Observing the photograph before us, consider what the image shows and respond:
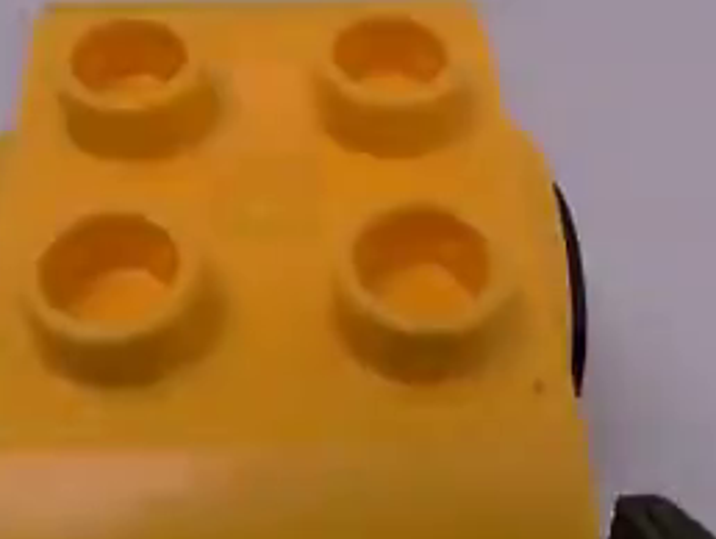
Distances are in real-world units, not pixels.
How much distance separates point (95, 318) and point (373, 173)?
0.064ft

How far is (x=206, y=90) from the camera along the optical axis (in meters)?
0.069

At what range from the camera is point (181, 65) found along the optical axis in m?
0.071

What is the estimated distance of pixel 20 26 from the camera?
7.48 inches

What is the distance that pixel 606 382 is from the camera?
13.8 centimetres

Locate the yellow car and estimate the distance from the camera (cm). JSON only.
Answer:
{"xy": [265, 351], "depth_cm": 5.9}

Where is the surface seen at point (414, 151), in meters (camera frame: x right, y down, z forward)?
(0.004, -0.008, 0.070)

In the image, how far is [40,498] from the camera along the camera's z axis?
0.054 meters

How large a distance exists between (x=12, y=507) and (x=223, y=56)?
34 millimetres

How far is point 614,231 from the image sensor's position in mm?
150

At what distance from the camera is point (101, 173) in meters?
0.066

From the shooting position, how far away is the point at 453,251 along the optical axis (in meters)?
0.063

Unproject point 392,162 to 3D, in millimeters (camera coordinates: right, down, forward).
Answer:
(2, -7, 70)
